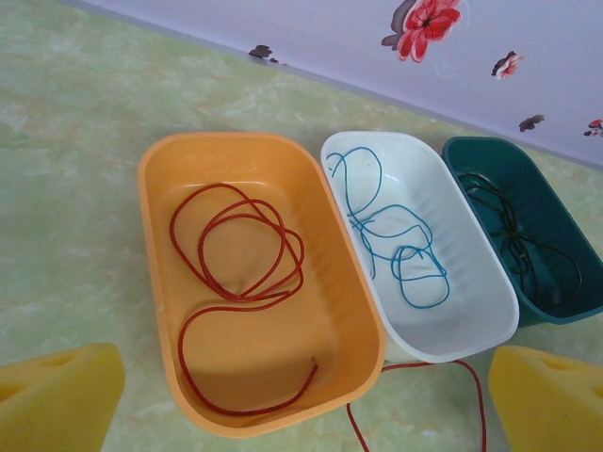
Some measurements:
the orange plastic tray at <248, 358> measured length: 9.6in.
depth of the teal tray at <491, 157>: 20.3in.
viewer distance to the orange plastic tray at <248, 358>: 12.0in.
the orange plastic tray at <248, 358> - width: 6.4in.
